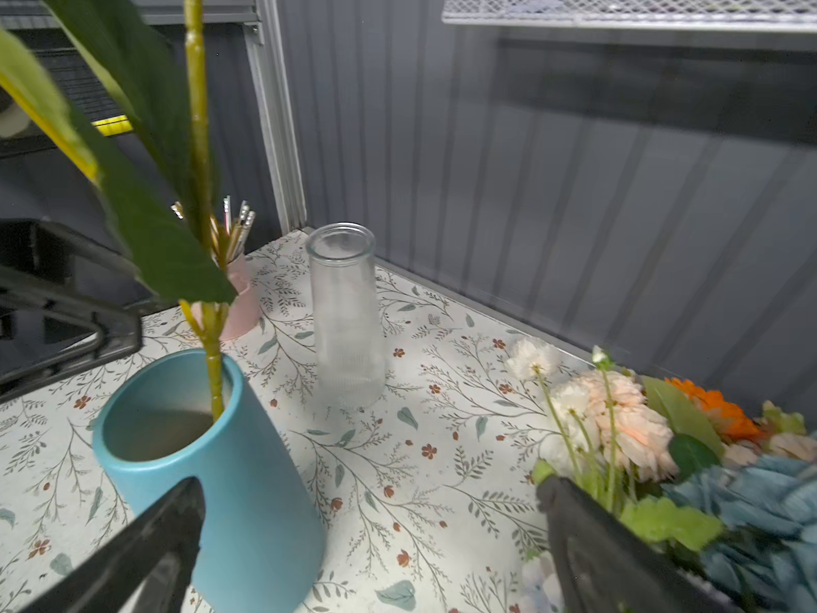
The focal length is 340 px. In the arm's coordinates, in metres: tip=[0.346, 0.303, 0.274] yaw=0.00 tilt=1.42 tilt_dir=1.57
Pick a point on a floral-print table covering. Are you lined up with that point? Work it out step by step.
Floral-print table covering: at (414, 468)
Going straight down, the gripper lands: below the image
Gap right in the image: about 0.043 m
Gap up in the image: about 0.153 m
Image right, in the arm's axes = (cos(yaw), sin(yaw)) = (cos(0.00), sin(0.00)) = (1.000, 0.000)
Image up, in the arm's axes = (-sin(yaw), cos(yaw)) = (0.000, 1.000)
Move = gap right * image right + gap up * image up = 0.043 * (1.000, 0.000) + 0.153 * (0.000, 1.000) = (0.043, 0.153) m
Target = tip + move = (0.346, 0.303) + (0.043, 0.153) = (0.389, 0.456) m
Distance to move = sqrt(0.043^2 + 0.153^2) = 0.159 m
Lined up (within 0.02 m)? 0.159 >= 0.02, so no
